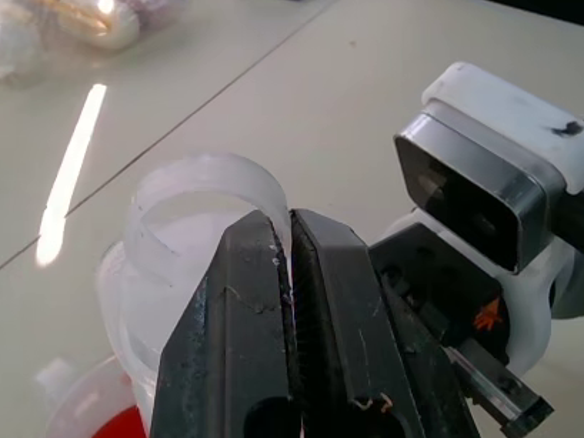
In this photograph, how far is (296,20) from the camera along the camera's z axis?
0.616m

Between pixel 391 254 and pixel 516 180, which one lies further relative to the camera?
pixel 391 254

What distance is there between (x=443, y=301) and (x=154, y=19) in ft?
1.532

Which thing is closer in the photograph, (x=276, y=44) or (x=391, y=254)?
(x=391, y=254)

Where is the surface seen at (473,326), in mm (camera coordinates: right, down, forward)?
(55, 33, 183)

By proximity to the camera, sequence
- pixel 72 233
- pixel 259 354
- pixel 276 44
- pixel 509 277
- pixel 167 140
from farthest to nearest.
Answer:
pixel 276 44 > pixel 167 140 > pixel 72 233 > pixel 509 277 > pixel 259 354

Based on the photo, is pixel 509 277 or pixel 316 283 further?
pixel 509 277

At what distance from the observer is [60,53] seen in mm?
491

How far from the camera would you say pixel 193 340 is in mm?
66

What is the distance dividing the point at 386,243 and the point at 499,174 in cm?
5.7

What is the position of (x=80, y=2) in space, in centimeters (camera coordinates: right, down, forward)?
(-19.8, -20.3, 49.4)

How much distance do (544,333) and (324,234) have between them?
141 millimetres

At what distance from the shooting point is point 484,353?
179 mm

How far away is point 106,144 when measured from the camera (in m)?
0.436

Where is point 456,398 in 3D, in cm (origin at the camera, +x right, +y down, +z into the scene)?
(1.8, 2.0, 6.5)

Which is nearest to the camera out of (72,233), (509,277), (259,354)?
(259,354)

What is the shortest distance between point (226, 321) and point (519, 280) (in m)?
0.145

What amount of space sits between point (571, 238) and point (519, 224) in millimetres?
24

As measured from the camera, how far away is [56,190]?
394 mm

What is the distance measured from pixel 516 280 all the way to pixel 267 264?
13.4 cm

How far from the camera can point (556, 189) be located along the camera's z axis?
150 millimetres

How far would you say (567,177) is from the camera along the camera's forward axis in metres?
0.150

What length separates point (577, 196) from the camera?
0.157m
